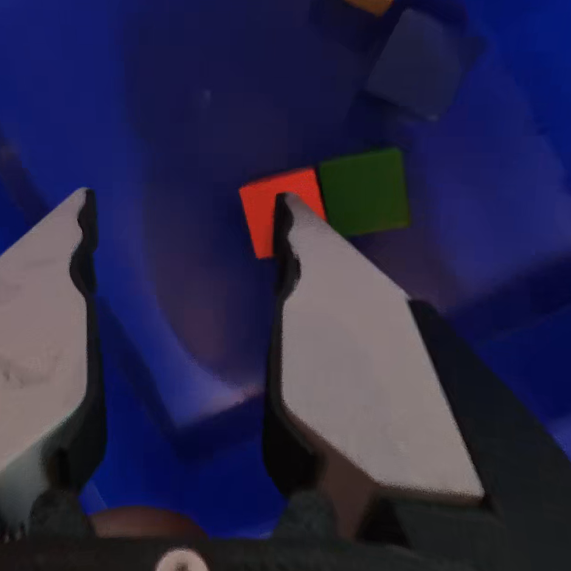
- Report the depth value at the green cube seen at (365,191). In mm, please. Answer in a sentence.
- From the viewpoint of this photo, the green cube seen at (365,191) is 162 millimetres away.
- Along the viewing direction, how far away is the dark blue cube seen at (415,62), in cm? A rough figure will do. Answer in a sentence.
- In this image, the depth of the dark blue cube seen at (415,62) is roughly 15 centimetres.
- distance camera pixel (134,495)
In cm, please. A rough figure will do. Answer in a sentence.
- From the viewpoint of this photo, pixel (134,495) is 19 centimetres away.
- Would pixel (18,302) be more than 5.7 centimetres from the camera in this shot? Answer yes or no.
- Yes.
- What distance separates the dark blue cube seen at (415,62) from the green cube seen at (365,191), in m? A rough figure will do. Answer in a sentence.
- distance from the dark blue cube seen at (415,62) to the green cube seen at (365,191) is roughly 0.04 metres
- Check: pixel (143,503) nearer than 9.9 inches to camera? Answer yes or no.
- Yes.
